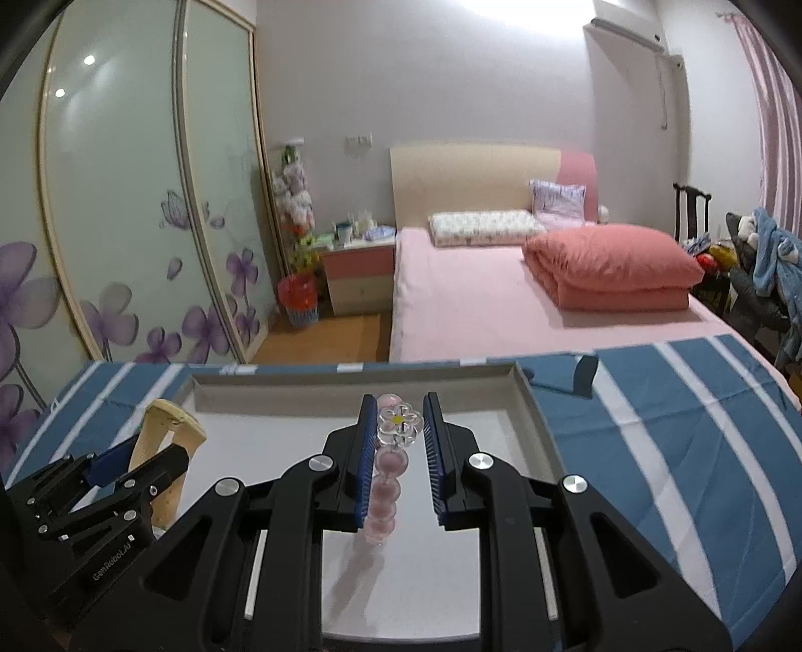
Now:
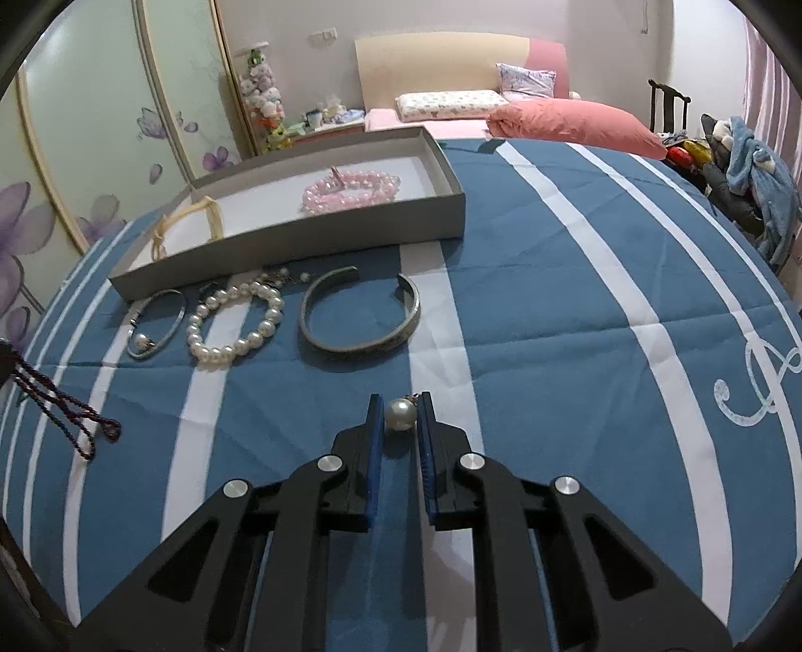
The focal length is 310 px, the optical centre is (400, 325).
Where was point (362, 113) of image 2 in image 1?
[393, 231]
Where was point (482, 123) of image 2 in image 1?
[518, 252]
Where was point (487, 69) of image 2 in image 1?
[520, 186]
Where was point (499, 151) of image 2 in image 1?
[597, 389]
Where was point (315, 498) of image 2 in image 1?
on the gripper
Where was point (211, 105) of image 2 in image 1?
[241, 200]
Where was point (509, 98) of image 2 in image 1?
[542, 220]
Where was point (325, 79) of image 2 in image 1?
[358, 189]
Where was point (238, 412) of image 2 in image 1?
out of view
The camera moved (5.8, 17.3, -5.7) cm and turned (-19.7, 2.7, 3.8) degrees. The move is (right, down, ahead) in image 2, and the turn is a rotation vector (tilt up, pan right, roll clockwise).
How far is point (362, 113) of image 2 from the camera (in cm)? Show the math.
In image 1: (393, 231)
Lens distortion: too large to triangulate
Estimated depth ≈ 165.2 cm
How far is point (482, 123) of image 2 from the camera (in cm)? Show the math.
In image 1: (518, 252)
Lens distortion: too large to triangulate
Estimated depth ≈ 134.6 cm
